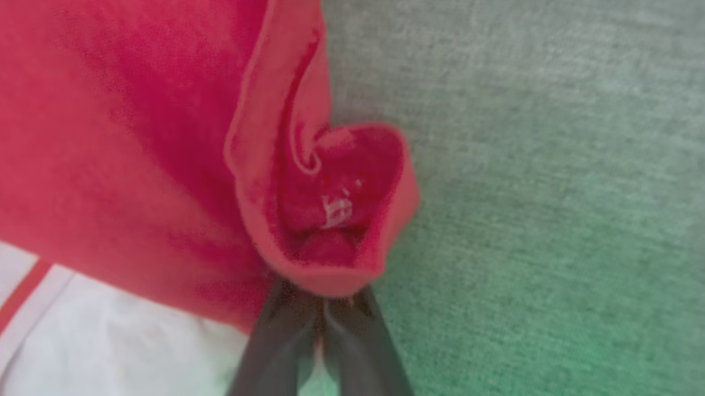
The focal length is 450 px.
[request] Looking at this photo, what's the depth of pixel (436,50)?
(a) 122 mm
(b) 47 mm
(c) 76 mm
[reply] c
[request] depth of pixel (647,376)
(a) 403 mm
(b) 184 mm
(c) 84 mm
[reply] c
[request] Pixel (442,183) to pixel (349,99), how far?
(a) 22 mm
(b) 48 mm
[reply] a
[request] I'd like the distance from the camera to pixel (481,45).
(a) 111 mm
(b) 50 mm
(c) 74 mm
[reply] c
[request] How far is pixel (442,183) from where the picture was taken?
(a) 41 mm
(b) 82 mm
[reply] b
